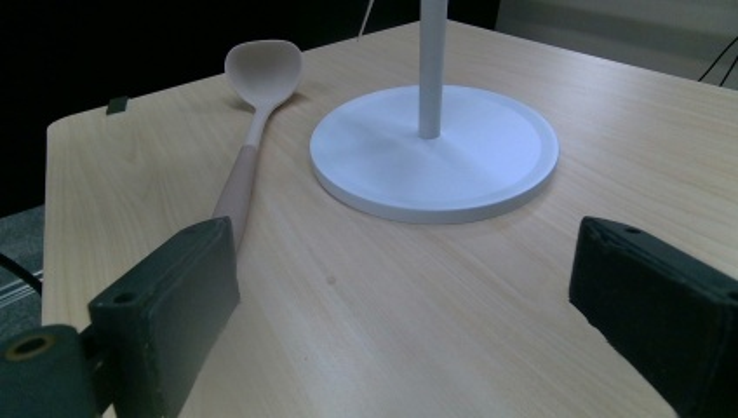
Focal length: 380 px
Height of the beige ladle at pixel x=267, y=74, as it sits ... 5.4cm
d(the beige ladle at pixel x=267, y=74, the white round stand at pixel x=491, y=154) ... 26.5cm
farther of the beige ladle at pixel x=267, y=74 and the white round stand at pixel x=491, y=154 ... the beige ladle
